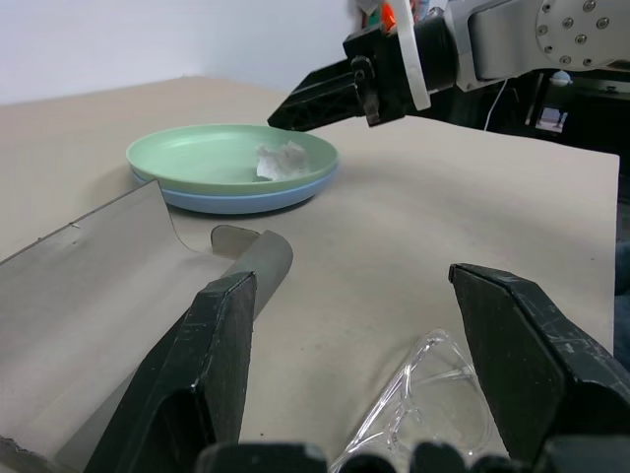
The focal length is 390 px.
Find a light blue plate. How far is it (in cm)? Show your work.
Location: (198, 202)
Edges: (174, 205), (326, 185)
Apparent size = sqrt((326 - 174)**2 + (205 - 185)**2) = 153 px
True size ~ 12.2 cm
Distance = focal length * true size / apparent size = 390 * 12.2 / 153 = 31.1 cm
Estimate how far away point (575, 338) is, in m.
0.064
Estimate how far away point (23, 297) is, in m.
0.175
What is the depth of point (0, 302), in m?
0.167
